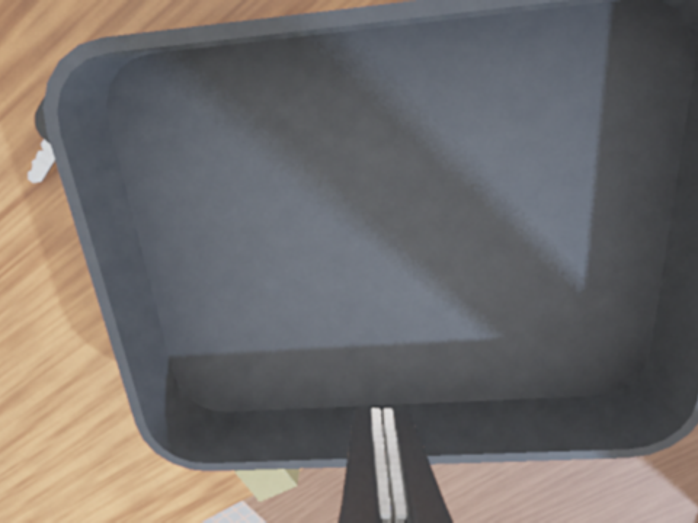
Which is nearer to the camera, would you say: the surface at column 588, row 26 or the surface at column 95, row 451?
the surface at column 588, row 26

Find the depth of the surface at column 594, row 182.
about 24.4 cm

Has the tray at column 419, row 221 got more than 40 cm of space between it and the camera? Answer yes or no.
no

